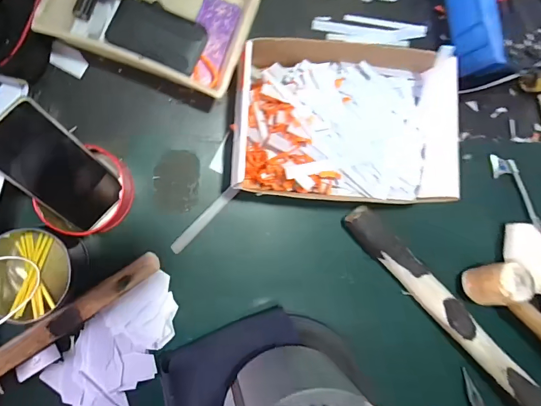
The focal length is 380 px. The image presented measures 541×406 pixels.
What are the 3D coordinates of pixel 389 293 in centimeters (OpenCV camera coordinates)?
(13.8, 10.8, 52.7)

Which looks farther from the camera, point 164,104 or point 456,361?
point 456,361

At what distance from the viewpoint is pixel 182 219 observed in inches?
18.87

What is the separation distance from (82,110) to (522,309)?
587mm

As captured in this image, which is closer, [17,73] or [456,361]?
[17,73]

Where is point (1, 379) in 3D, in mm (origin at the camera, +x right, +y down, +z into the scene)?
(-319, 209, 424)

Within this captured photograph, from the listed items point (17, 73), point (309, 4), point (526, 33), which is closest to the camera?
point (17, 73)

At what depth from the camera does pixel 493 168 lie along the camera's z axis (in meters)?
0.564

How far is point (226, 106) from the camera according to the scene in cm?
48.7

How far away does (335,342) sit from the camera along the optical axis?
1.632 feet

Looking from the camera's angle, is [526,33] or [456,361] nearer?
[526,33]

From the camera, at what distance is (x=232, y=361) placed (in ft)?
1.592

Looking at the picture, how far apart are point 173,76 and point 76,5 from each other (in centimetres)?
17.5

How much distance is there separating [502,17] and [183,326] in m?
0.522

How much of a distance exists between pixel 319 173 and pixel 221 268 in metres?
0.170

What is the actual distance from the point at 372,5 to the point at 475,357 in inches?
18.26

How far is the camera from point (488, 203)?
0.562 meters

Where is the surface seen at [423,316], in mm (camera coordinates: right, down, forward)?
(179, 135, 538)

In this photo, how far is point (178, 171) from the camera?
48.1 cm

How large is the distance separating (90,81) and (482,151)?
53.1cm

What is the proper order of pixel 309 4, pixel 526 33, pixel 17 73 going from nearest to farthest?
pixel 17 73, pixel 526 33, pixel 309 4

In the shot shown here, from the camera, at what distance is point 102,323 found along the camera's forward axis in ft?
1.481

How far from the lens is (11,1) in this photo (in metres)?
0.402
